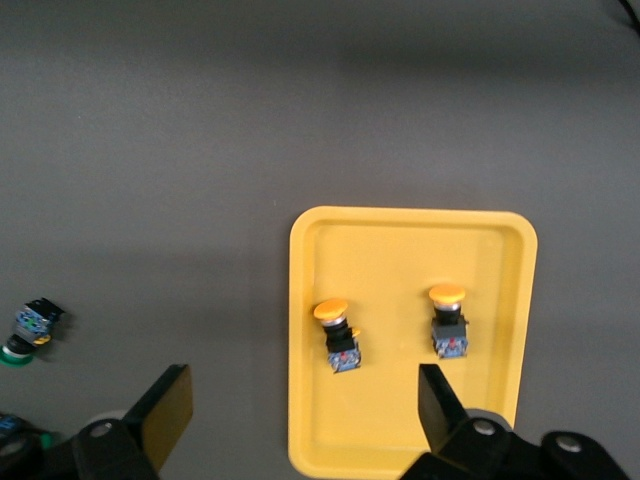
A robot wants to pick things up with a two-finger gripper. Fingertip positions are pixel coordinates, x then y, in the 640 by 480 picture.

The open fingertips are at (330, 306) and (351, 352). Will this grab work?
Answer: No

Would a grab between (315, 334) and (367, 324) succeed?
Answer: Yes

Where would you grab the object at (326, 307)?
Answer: [[316, 336], [366, 324]]

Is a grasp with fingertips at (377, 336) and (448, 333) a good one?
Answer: No

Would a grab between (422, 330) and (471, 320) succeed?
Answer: Yes

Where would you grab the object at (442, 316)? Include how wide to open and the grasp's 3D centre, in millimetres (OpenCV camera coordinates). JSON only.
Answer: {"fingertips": [[420, 320], [472, 315]], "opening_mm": 60, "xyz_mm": [145, 90, 453]}

